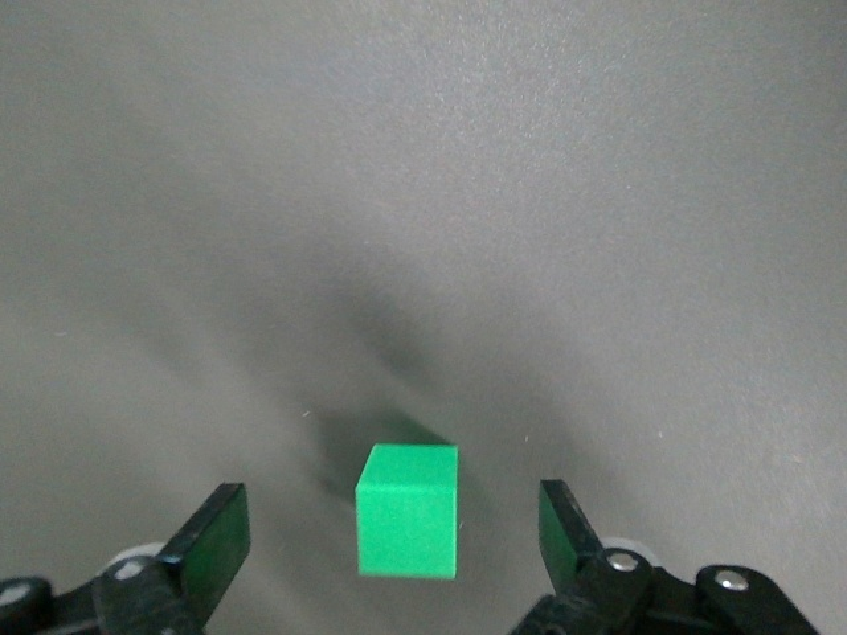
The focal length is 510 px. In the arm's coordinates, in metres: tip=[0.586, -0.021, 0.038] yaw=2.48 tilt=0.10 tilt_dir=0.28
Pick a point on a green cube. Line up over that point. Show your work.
Green cube: pixel (408, 511)
Where the gripper would land: (399, 500)
Gap right in the image ~ 0.002 m
Gap up in the image ~ -0.005 m
Image right, in the arm's axes = (cos(yaw), sin(yaw)) = (cos(2.48), sin(2.48)) = (-0.789, 0.614)
Image up, in the arm's axes = (-sin(yaw), cos(yaw)) = (-0.614, -0.789)
Move = gap right * image right + gap up * image up = 0.002 * (-0.789, 0.614) + (-0.005) * (-0.614, -0.789) = (0.001, 0.005) m
Target = tip + move = (0.586, -0.021) + (0.001, 0.005) = (0.587, -0.016) m
Distance to move = sqrt(0.001**2 + 0.005**2) = 0.005 m
Already lined up (within 0.02 m)? 0.005 < 0.02, so yes
